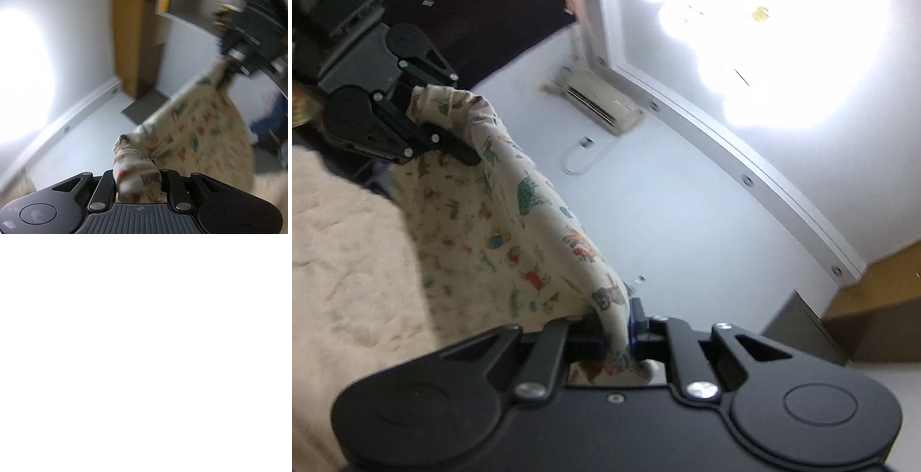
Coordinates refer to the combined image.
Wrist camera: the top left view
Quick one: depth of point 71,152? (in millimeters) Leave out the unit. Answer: 2035
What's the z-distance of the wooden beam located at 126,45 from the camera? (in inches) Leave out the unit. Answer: 68.8
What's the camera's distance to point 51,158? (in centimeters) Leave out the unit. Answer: 196.2
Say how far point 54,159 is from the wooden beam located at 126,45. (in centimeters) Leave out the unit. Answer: 202.2
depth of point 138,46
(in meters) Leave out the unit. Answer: 1.629
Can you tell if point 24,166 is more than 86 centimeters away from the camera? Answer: Yes.
